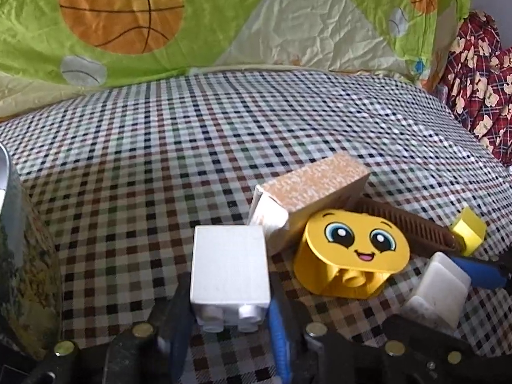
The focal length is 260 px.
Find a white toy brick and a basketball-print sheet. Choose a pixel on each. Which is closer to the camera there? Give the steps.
White toy brick: pixel (230, 285), depth ~ 10.2 cm
Basketball-print sheet: pixel (338, 6), depth ~ 29.8 cm
Compare the depths: 10.2 < 29.8
Answer: white toy brick
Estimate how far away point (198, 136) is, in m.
0.24
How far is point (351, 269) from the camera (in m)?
0.12
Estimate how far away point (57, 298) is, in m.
0.12
